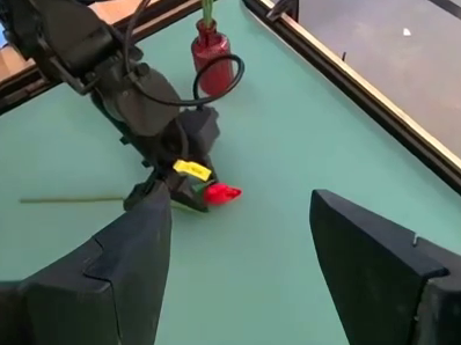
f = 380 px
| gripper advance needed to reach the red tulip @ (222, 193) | 34.9 cm |
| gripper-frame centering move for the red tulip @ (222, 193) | right by 0.1 cm, down by 18.7 cm |
